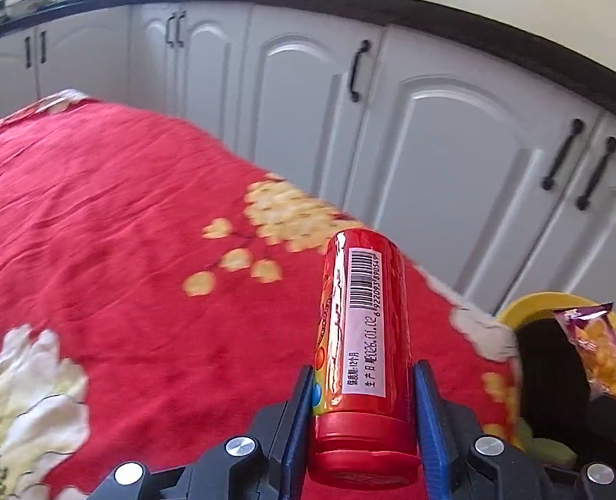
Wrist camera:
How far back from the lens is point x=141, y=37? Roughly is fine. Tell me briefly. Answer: Point x=141, y=37 has a depth from the camera of 1202 mm.
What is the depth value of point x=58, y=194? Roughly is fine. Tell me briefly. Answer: In this image, the depth of point x=58, y=194 is roughly 257 mm.
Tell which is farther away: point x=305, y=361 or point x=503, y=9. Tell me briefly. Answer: Of point x=305, y=361 and point x=503, y=9, the one with the larger depth is point x=503, y=9.
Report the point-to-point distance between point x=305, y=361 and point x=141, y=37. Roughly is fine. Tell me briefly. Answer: Point x=305, y=361 and point x=141, y=37 are 1526 mm apart.
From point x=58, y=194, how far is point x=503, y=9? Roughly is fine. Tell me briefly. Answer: Going straight from point x=58, y=194 to point x=503, y=9 covers 1161 mm.
